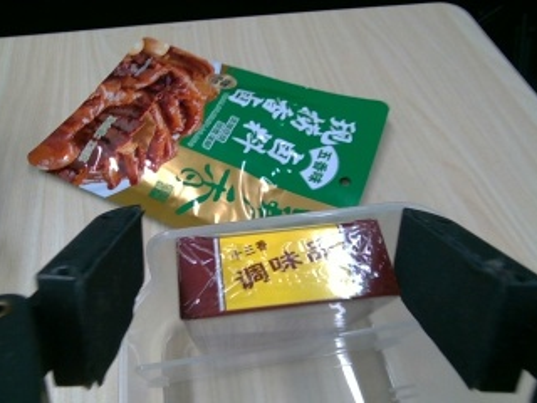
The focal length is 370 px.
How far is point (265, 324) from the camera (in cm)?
10.7
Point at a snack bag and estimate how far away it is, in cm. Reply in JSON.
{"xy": [200, 140], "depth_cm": 26.6}
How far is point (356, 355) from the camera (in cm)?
20.2
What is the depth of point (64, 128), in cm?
27.9
